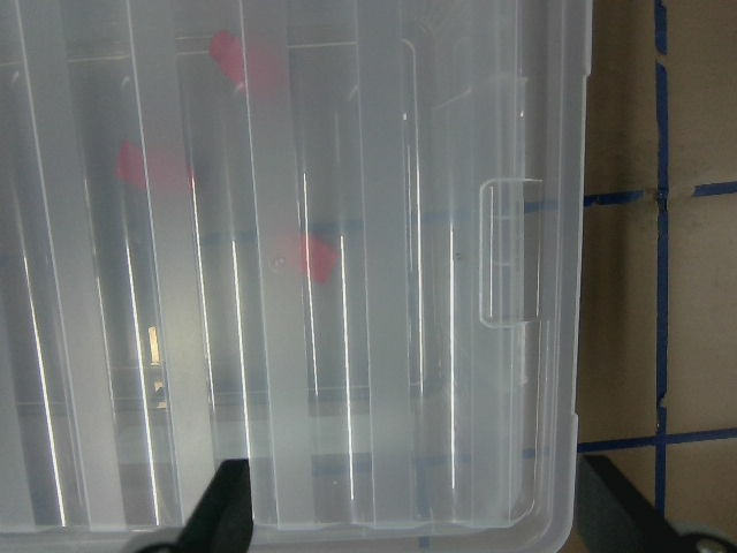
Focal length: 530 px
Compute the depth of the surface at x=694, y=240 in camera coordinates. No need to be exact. 49 centimeters
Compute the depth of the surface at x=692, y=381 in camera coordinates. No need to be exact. 51 centimeters
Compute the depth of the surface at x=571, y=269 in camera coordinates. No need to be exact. 28 centimeters
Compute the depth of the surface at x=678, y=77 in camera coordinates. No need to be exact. 46 centimeters
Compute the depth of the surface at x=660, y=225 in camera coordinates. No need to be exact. 49 centimeters
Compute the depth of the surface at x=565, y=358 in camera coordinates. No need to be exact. 29 centimeters
